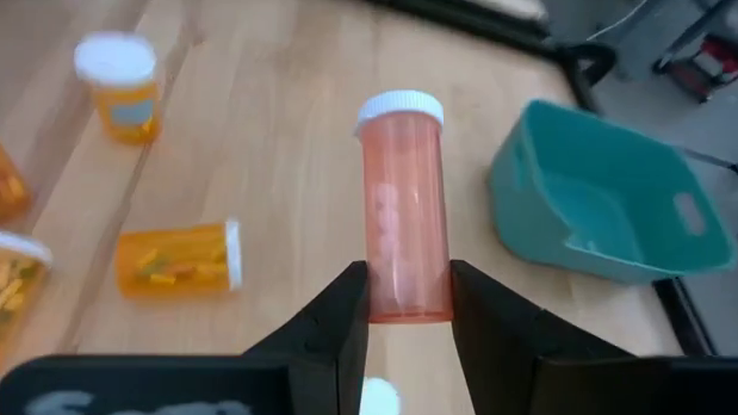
Work out how far the spot at 526,338 is from the camera's viewpoint. In mm, please. Just the number.
=> 63
Which is more close to camera, the spot at 26,109 or the spot at 10,313?
=> spot at 10,313
Estimate the distance from the camera to the spot at 75,73. In mm, please. Just the number.
=> 309
How much distance separates the camera from the spot at 410,373 (mm)? Just the number.
=> 268
How far do you reckon the spot at 26,109 is from the spot at 678,320 (mm)? Just the number.
=> 586
Any idea how far the spot at 10,313 is from the spot at 410,373 (mm)? Just the number.
=> 240
Find out if the spot at 645,352 is farther than 190 mm from the camera
Yes or no?
=> Yes
From where this photo was taken, how far away is the spot at 678,320 (mm)? Just the number.
=> 369
